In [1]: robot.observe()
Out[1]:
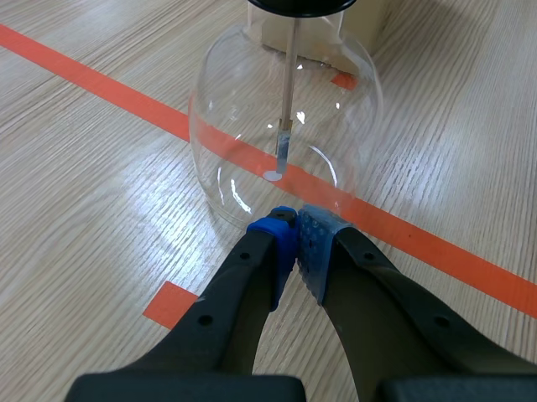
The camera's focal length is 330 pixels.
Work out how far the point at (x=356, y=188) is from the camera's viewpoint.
~8.2 inches
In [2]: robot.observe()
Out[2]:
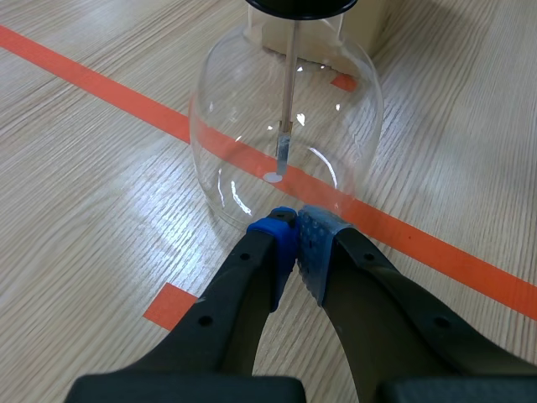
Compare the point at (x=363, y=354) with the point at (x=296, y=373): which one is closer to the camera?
the point at (x=363, y=354)
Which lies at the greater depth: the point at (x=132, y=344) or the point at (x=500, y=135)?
the point at (x=500, y=135)
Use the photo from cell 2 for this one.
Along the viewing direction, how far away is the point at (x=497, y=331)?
~6.5 inches
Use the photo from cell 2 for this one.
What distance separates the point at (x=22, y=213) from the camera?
~7.3 inches
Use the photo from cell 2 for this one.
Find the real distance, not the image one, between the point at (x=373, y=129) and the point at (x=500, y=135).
~3.8 inches
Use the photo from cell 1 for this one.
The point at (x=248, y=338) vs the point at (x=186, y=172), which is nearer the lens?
the point at (x=248, y=338)
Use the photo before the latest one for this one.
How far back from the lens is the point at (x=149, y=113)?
~9.1 inches
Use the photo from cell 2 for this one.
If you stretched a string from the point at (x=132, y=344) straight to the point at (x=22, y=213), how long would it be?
~4.1 inches
